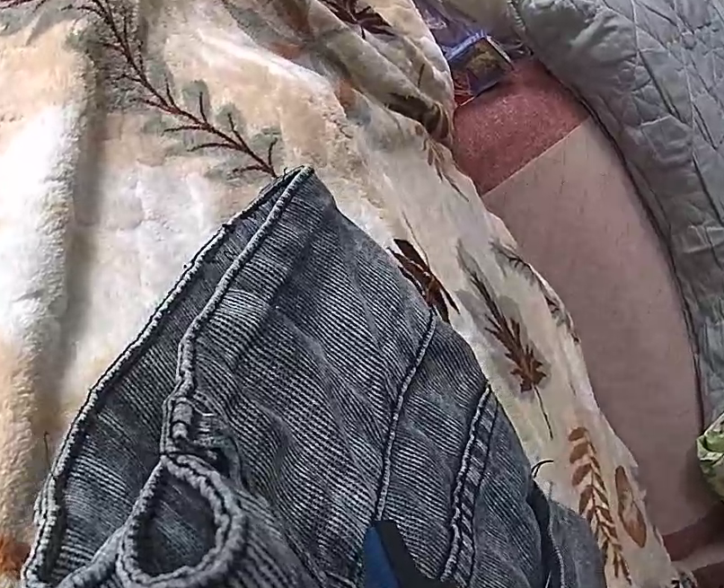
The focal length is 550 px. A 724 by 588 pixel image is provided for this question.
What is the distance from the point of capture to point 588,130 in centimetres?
62.1

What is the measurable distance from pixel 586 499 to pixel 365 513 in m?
0.37

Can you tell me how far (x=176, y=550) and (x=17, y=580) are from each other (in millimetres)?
37

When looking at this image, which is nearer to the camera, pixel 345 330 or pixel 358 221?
pixel 345 330

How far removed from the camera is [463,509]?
0.498 ft

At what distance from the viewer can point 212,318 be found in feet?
0.41

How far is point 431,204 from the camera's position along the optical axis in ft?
1.38

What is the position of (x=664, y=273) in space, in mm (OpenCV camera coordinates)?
(400, -44, 651)

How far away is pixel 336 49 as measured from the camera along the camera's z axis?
1.273 feet

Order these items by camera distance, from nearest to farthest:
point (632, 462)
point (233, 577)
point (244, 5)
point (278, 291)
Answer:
1. point (233, 577)
2. point (278, 291)
3. point (244, 5)
4. point (632, 462)

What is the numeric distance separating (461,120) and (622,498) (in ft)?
1.54

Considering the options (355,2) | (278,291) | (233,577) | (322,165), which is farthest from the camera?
(355,2)

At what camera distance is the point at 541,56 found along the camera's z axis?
0.60m

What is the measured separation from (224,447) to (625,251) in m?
0.65

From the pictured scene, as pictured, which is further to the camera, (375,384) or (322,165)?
(322,165)

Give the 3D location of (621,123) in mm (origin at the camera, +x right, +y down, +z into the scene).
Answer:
(319, -216, 600)

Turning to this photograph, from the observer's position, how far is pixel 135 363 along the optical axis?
4.36 inches

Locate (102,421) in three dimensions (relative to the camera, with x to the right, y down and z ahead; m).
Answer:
(-0.052, 0.025, 0.100)

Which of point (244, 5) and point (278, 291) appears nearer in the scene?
point (278, 291)

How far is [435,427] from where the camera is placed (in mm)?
155

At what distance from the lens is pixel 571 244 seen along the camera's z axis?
639 mm

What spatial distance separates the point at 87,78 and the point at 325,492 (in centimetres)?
14.0

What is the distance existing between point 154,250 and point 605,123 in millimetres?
628
